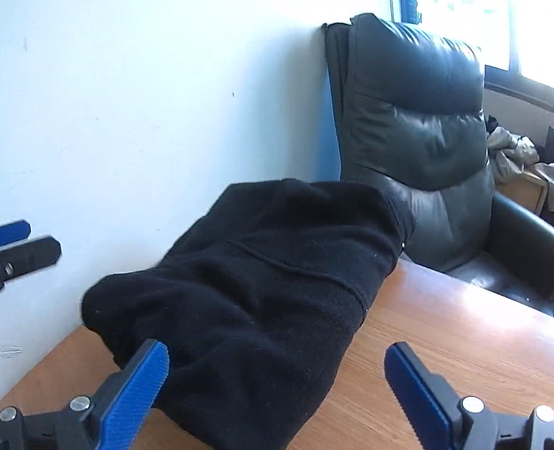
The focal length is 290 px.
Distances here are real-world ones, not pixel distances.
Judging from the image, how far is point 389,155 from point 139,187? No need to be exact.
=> 589 millimetres
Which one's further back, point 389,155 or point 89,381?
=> point 389,155
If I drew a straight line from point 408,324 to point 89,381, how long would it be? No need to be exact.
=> 405 millimetres
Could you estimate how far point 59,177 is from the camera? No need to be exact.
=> 325 millimetres
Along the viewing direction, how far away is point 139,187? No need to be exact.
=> 442 millimetres
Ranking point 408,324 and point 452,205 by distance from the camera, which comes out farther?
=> point 452,205
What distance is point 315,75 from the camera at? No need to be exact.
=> 730 millimetres
